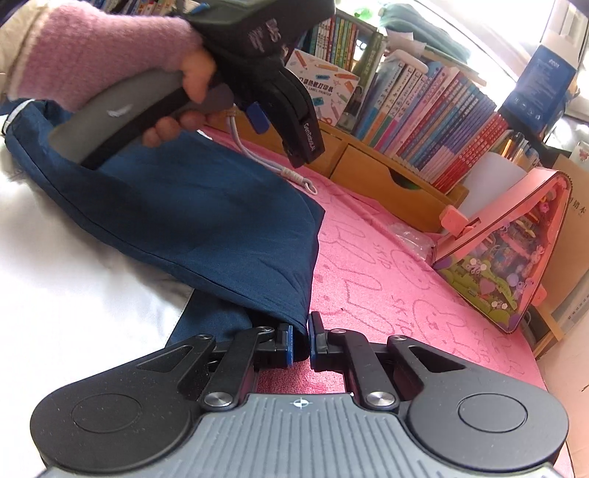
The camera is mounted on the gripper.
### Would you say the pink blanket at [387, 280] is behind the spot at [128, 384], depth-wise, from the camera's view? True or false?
True.

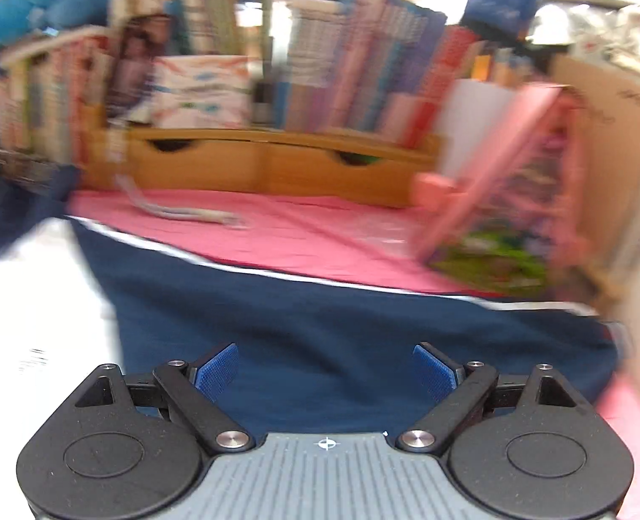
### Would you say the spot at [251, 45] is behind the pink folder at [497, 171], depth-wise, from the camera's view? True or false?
True.

